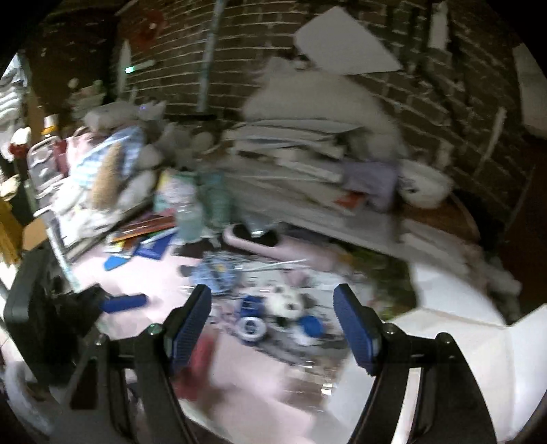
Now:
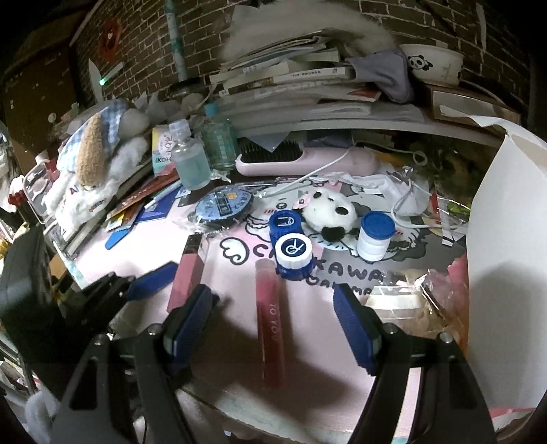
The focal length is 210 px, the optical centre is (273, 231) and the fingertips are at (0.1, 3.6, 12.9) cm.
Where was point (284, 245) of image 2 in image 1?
[244, 324]
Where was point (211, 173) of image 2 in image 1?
[203, 231]
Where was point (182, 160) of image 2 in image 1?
[183, 219]
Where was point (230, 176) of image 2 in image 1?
[219, 240]
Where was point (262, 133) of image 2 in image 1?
[253, 210]
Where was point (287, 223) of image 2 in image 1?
[251, 307]
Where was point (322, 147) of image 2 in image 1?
[297, 239]
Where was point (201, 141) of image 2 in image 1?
[202, 203]
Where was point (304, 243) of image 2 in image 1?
[259, 326]
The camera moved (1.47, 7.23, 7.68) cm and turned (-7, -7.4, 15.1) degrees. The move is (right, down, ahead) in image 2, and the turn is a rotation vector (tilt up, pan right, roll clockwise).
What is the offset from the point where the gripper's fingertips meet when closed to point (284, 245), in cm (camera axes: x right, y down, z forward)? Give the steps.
Match in image 1: (244, 324)
Lens distortion: too large to triangulate
Estimated depth ~ 16.9 cm
Right of the camera = (x - centre x) * depth / focal length = (284 - 273) * 16.9 / 210 = 0.9 cm
Down from the camera = (y - centre y) * depth / focal length = (245 - 231) * 16.9 / 210 = 1.1 cm
Offset = (right, down, depth) - fingertips = (0.9, 1.1, 16.9) - (0.1, 3.6, 12.9) = (0.8, -2.5, 4.0) cm
If I closed now, would that point be between the fingertips? no
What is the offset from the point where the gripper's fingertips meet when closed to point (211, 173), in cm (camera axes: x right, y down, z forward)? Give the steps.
Match in image 1: (203, 231)
Lens distortion: too large to triangulate
Estimated depth ~ 31.3 cm
Right of the camera ~ -9.7 cm
Down from the camera ~ -9.1 cm
Offset = (right, down, depth) - fingertips = (-9.7, -9.1, 31.3) - (0.1, 3.6, 12.9) = (-9.8, -12.7, 18.4) cm
If I closed now, would that point be between the fingertips? no
